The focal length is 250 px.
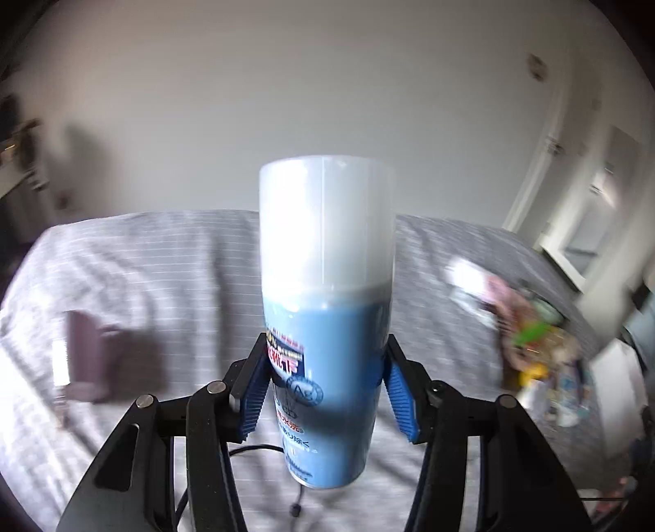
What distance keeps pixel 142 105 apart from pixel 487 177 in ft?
6.24

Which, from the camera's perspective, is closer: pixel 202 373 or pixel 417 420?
pixel 417 420

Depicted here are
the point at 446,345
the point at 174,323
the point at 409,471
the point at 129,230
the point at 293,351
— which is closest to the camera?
the point at 293,351

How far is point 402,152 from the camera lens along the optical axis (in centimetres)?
109.1

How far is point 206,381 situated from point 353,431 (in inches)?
9.20

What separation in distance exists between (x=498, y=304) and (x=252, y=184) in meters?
1.04

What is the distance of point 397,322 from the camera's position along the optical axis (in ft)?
1.25

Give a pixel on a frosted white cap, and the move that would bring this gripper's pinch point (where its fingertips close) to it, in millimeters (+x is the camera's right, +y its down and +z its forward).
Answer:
(327, 228), offset (2, -48, -50)

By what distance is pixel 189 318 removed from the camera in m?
0.32

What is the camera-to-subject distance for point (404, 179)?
1.20 metres

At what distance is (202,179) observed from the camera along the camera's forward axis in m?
0.98

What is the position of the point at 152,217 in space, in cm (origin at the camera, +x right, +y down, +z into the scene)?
(-38.1, -11.9, 45.6)

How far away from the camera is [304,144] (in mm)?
986

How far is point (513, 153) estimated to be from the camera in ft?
3.80

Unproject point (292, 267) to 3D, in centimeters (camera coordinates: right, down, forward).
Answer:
(-1.1, -0.1, 8.6)

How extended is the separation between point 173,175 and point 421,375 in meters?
1.20

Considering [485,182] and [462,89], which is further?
[485,182]

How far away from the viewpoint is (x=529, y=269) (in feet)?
1.85
